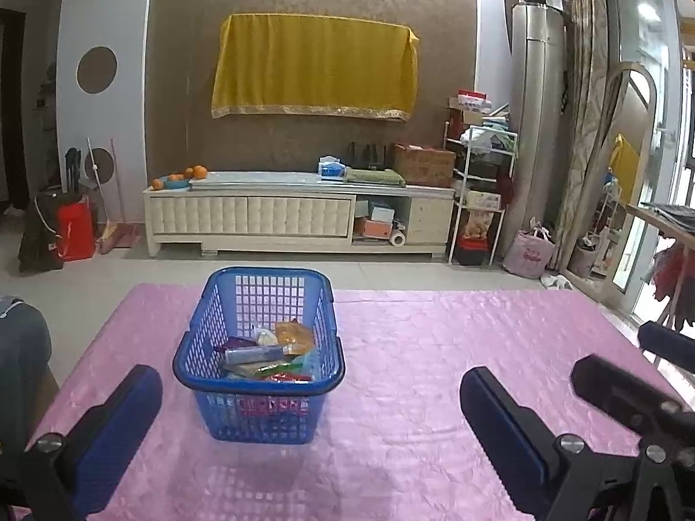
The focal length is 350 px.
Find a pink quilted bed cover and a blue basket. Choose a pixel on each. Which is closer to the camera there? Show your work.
Pink quilted bed cover: pixel (391, 517), depth ≈ 30.1 cm
Blue basket: pixel (240, 299), depth ≈ 56.2 cm
Comparison: 30.1 < 56.2
Closer to the camera: pink quilted bed cover
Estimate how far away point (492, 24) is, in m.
1.704
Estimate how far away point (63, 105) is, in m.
1.718
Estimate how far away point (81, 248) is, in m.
1.766
